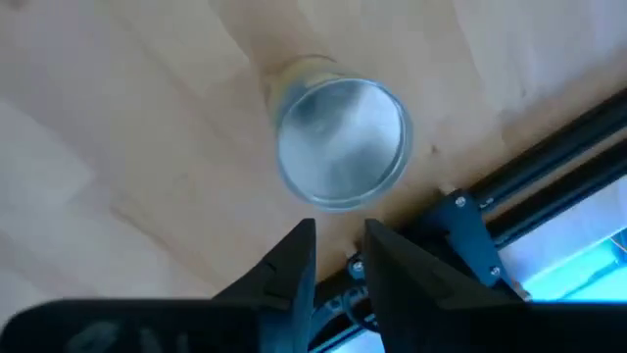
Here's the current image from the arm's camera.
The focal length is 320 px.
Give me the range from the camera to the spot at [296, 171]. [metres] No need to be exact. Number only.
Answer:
0.15
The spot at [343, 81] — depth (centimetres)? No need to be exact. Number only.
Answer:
14
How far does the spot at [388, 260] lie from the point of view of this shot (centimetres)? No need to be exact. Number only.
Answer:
9
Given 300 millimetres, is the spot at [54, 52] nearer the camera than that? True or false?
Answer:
True
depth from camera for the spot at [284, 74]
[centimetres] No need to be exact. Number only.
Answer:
22
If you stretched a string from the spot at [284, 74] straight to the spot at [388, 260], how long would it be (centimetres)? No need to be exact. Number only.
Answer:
17
